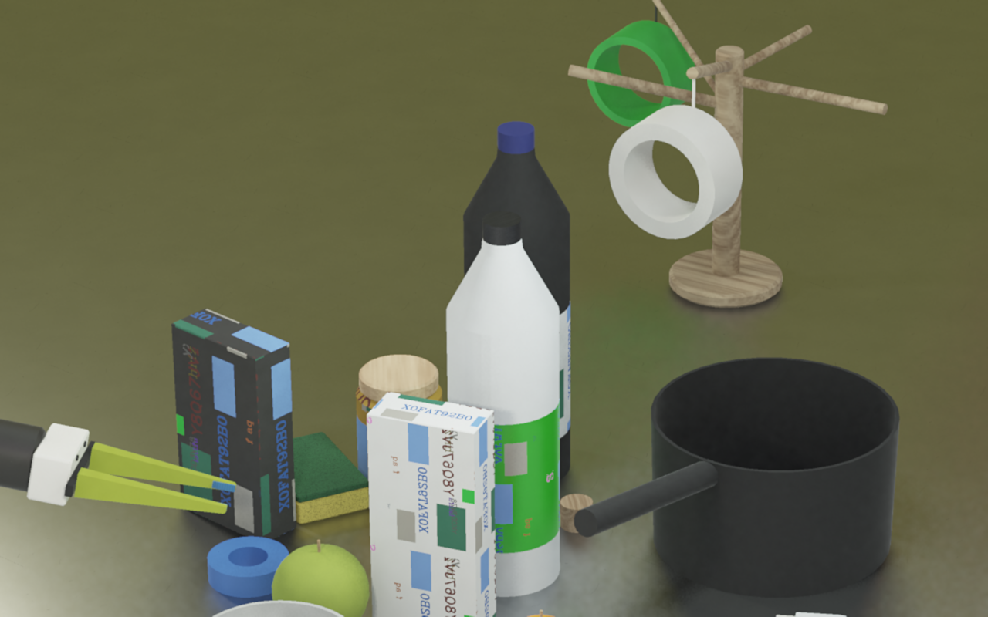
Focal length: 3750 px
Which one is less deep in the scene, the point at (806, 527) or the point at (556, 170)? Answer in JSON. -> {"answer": "point at (806, 527)"}
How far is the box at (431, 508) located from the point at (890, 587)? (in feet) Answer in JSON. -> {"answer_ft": 1.3}
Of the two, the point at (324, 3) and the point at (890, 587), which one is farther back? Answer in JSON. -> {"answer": "point at (324, 3)"}
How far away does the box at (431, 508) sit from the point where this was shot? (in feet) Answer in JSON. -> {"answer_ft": 9.5}
